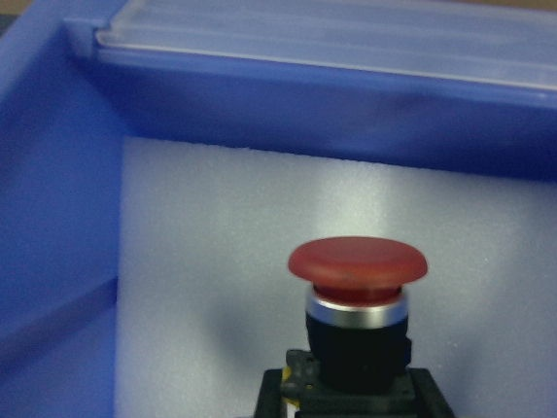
how far up or down should you move the gripper, in its own frame, to line up on the red button at (x=351, y=269) (centimeters)? Return JSON. Use signs: + is up.
=> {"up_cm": 5.1}
